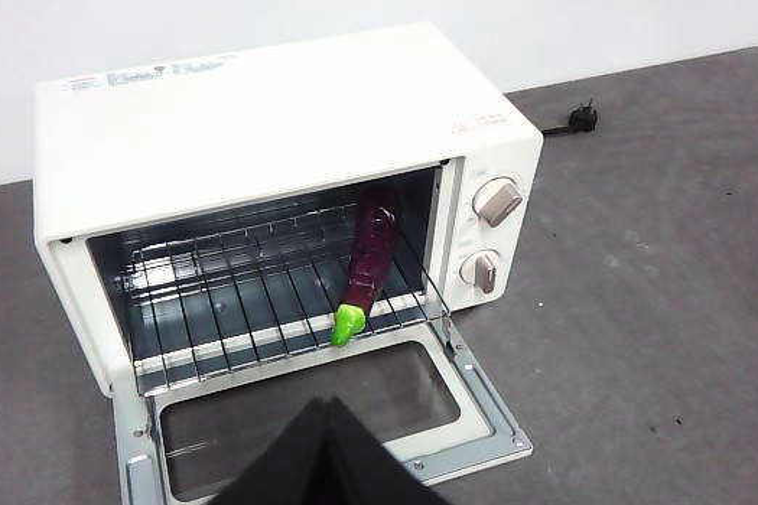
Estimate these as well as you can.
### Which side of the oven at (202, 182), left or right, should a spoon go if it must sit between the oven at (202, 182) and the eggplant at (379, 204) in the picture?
Right

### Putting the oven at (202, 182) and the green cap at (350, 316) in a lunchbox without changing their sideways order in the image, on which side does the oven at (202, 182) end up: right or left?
Left

